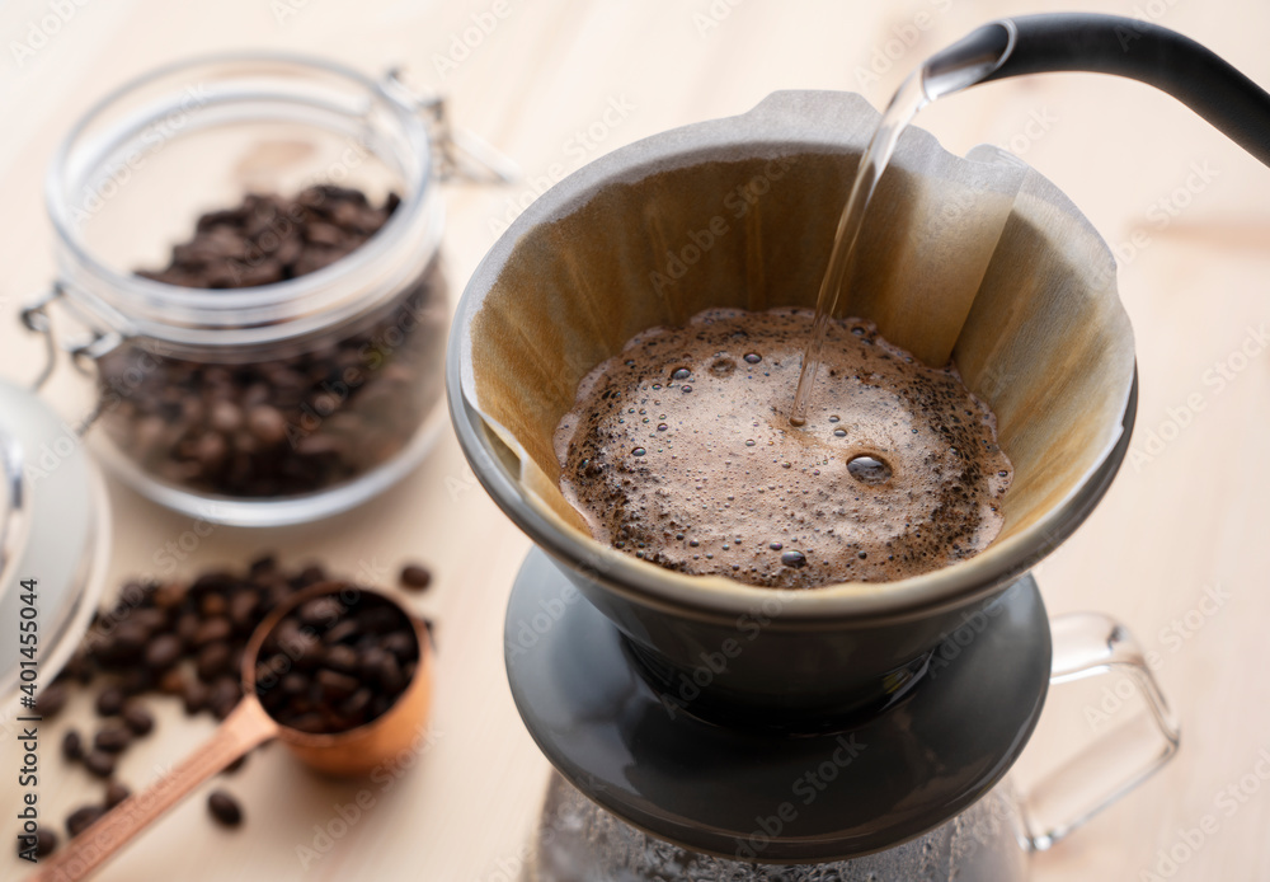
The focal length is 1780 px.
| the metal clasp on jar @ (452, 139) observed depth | 474 mm. |
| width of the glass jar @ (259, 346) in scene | 91 mm. |
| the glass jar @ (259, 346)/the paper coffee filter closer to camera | The paper coffee filter. |
